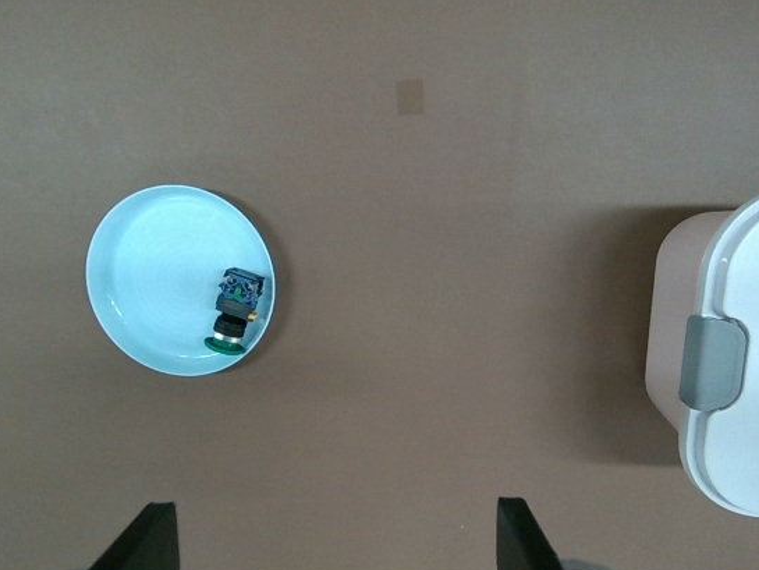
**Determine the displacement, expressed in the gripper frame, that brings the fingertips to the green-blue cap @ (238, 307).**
left 12cm, up 3cm and forward 34cm

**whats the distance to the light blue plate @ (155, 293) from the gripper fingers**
43cm

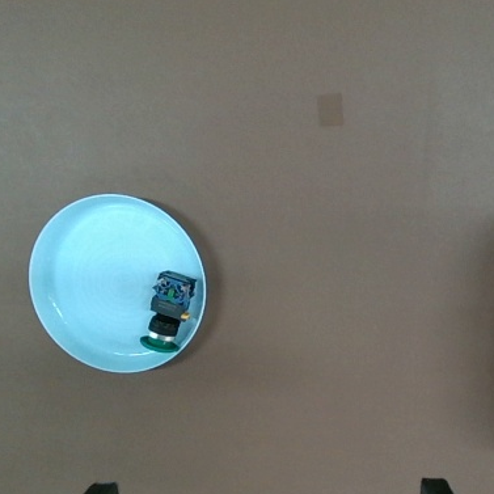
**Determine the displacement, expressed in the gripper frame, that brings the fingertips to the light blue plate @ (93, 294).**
left 21cm, up 3cm and forward 37cm

